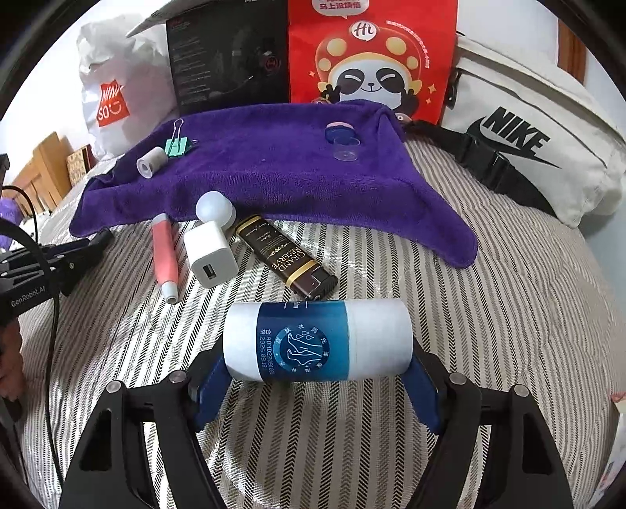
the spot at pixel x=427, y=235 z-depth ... 15.1cm
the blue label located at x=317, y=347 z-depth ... 8.5cm
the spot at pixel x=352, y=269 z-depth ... 14.7cm
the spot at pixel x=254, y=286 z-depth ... 13.9cm
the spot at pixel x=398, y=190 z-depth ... 14.3cm
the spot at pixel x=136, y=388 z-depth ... 6.1cm
